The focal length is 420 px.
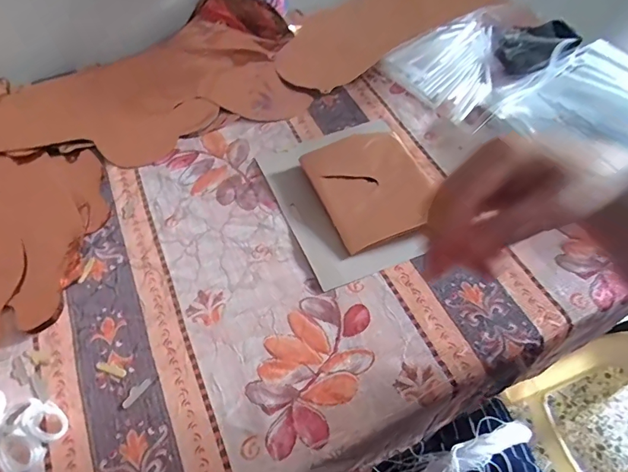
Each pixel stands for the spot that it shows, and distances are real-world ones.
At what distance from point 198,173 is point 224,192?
4.2 centimetres

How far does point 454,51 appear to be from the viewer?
56.3 centimetres

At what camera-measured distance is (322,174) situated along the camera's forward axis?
45.9 cm

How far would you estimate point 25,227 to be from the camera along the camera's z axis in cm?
43.0

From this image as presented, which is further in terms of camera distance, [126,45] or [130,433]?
[126,45]

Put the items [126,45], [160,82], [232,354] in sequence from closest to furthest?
[232,354] → [160,82] → [126,45]

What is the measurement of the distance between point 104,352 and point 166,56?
1.430ft

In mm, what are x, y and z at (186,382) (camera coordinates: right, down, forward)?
(-107, 122, 340)

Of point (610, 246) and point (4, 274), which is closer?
point (610, 246)

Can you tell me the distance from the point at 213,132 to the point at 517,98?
0.361m

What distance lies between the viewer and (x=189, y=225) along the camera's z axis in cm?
43.5

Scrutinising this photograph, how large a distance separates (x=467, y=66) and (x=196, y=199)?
1.212ft

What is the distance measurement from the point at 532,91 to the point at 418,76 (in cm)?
13.1

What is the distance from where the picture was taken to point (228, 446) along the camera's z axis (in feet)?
1.021

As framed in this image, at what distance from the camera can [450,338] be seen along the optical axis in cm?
36.4

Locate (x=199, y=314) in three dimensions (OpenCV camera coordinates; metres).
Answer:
(-0.105, 0.072, 0.378)

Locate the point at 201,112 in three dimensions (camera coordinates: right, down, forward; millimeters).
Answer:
(-141, -152, 536)

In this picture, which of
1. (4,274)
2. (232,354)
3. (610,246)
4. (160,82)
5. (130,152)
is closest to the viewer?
(610,246)

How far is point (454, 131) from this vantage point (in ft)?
1.663

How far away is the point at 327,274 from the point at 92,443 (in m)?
0.240

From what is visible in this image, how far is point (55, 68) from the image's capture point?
661 mm

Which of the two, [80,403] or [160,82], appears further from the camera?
[160,82]

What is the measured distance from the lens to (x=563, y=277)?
398 millimetres
